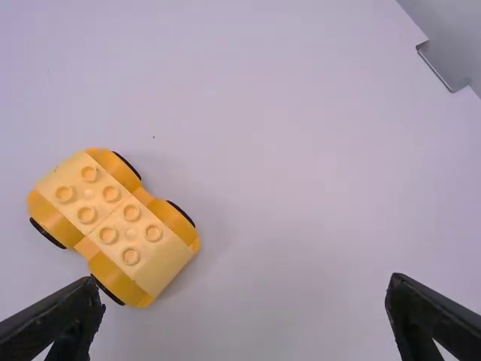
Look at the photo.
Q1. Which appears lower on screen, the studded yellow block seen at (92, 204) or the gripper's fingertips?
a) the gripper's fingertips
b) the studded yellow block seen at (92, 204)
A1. a

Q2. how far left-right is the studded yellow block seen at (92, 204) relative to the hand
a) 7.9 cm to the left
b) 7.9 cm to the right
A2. a

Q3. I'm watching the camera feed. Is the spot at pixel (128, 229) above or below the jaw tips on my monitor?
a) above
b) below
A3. a

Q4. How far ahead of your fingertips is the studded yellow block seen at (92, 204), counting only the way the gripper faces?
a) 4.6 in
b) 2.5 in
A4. b

